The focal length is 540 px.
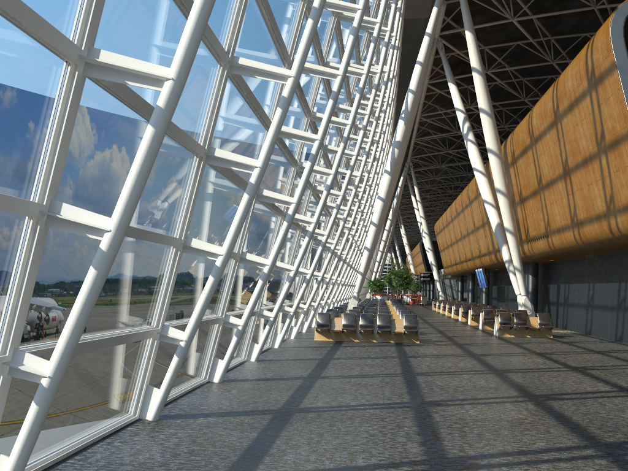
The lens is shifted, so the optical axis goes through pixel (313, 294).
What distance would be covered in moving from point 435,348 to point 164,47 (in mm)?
11807

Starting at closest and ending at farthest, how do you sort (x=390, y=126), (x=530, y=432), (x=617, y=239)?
(x=530, y=432)
(x=617, y=239)
(x=390, y=126)

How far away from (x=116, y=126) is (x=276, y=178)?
6.09 m

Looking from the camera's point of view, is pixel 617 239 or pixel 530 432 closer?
pixel 530 432

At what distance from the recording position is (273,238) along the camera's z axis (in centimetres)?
1180

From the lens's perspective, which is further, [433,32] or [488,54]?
[488,54]

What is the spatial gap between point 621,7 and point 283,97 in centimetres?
1048

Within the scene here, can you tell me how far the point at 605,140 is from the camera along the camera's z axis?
13740mm

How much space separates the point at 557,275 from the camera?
2464 cm

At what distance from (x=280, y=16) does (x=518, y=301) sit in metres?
19.7

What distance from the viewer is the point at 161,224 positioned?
19.7 ft

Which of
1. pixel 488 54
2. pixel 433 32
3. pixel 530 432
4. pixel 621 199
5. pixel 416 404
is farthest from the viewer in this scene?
pixel 488 54

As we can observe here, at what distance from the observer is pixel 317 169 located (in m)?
11.8

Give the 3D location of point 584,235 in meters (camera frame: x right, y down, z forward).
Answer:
(8.28, -1.79, 16.53)

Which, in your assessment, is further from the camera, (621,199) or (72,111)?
(621,199)

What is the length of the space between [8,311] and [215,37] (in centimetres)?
371

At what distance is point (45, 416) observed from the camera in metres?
3.90

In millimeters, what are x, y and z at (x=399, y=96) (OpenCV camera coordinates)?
(5508, -12723, 34810)

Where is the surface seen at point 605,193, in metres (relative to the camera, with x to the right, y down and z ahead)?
(7.79, -2.70, 14.47)

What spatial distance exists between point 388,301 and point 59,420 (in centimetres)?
3958

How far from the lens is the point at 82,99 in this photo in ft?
13.3

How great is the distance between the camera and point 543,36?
111ft

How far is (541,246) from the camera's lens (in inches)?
826
